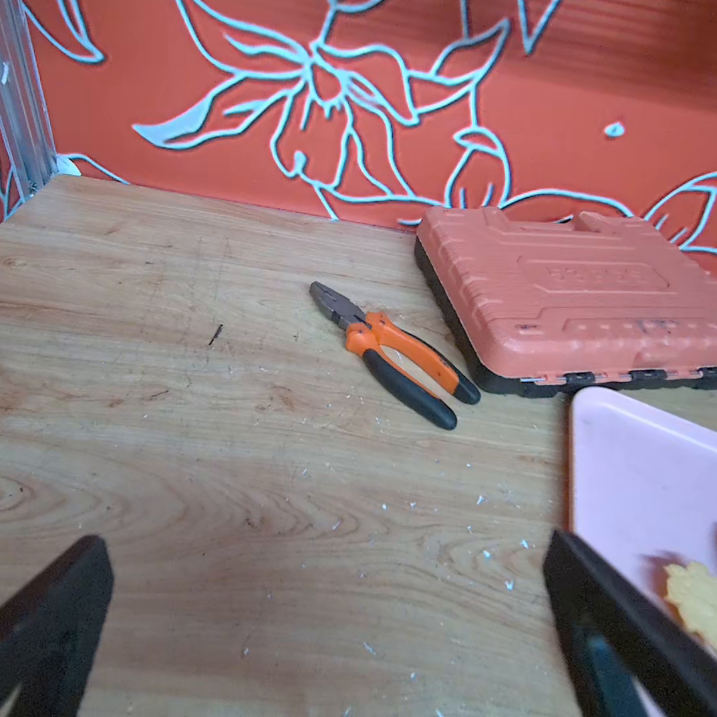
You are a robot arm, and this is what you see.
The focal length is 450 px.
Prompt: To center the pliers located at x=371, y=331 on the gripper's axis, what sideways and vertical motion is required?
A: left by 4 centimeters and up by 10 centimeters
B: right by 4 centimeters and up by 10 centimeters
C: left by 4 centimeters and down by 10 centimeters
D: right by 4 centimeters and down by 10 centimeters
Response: D: right by 4 centimeters and down by 10 centimeters

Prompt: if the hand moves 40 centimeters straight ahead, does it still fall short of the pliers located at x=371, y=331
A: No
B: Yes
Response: A: No

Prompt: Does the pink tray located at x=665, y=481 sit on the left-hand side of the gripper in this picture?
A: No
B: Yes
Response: A: No

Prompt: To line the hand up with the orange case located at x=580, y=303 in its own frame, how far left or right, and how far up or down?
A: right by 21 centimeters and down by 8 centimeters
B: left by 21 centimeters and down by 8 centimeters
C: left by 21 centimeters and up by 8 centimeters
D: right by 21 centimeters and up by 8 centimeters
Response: A: right by 21 centimeters and down by 8 centimeters

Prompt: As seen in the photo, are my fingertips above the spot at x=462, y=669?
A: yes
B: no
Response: A: yes

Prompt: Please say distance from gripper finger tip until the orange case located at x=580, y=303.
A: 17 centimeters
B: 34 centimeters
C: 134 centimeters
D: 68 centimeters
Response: B: 34 centimeters

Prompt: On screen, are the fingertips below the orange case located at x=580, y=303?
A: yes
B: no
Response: A: yes

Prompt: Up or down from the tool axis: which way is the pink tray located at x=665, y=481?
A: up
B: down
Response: B: down

